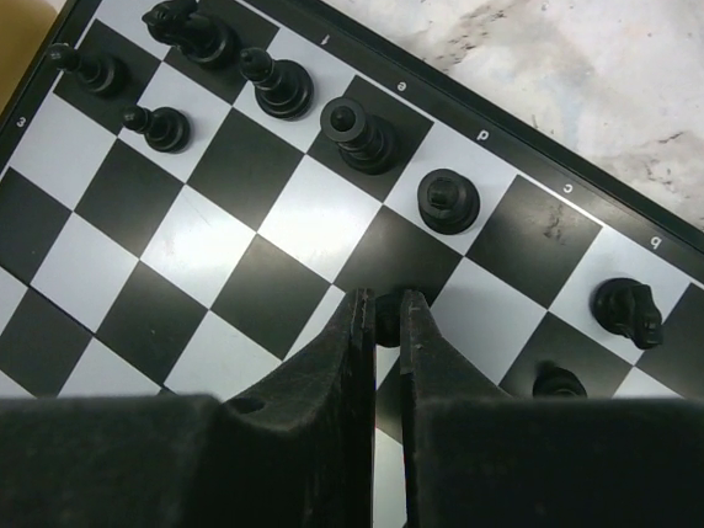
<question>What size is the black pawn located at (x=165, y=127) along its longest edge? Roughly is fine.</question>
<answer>0.02 m.</answer>
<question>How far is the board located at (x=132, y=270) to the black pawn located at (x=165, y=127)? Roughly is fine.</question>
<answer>0.05 m.</answer>
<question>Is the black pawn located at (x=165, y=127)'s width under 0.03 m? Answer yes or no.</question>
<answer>Yes.</answer>
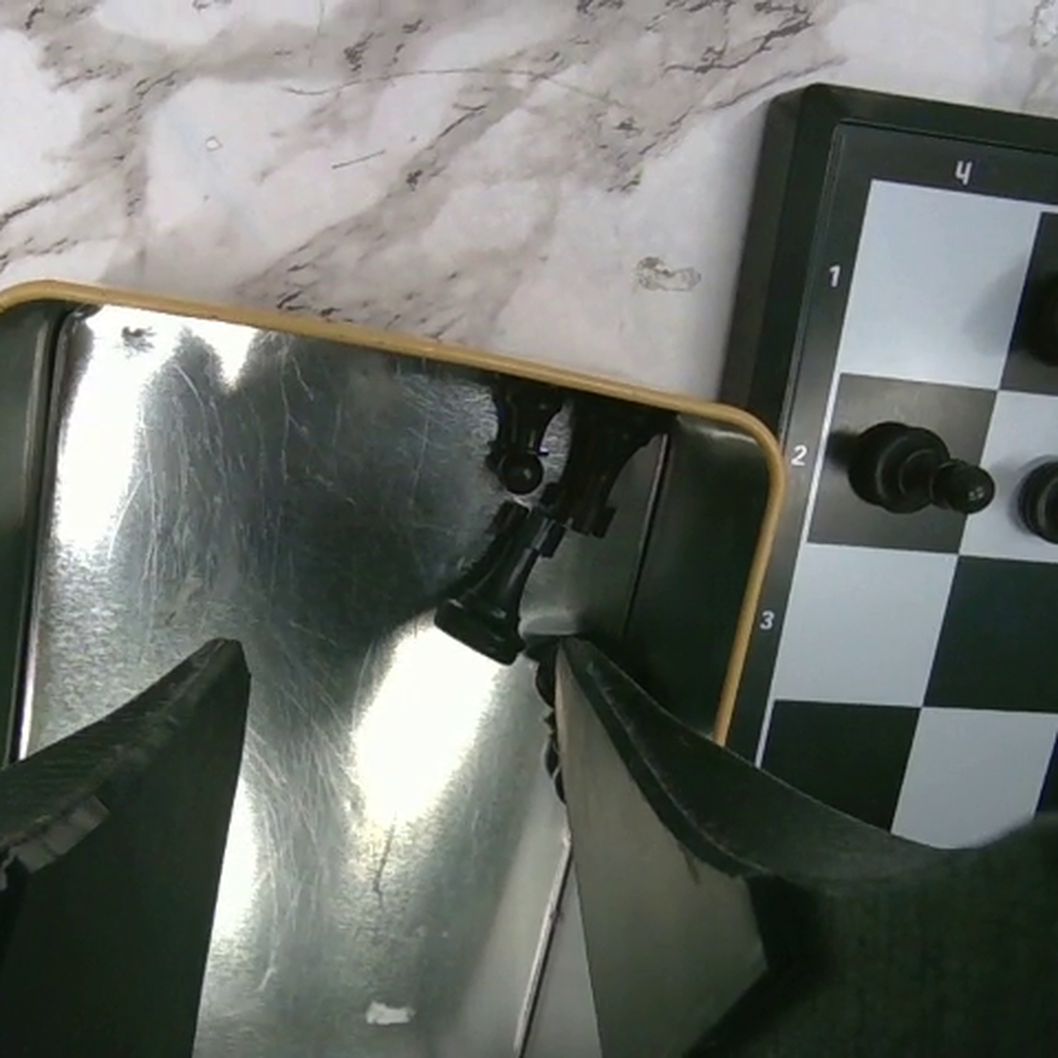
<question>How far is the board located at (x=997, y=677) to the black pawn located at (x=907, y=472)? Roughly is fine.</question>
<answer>0.05 m.</answer>
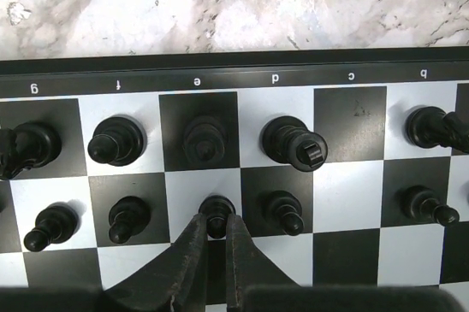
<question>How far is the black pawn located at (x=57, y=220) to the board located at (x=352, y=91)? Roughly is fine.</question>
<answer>0.13 m.</answer>
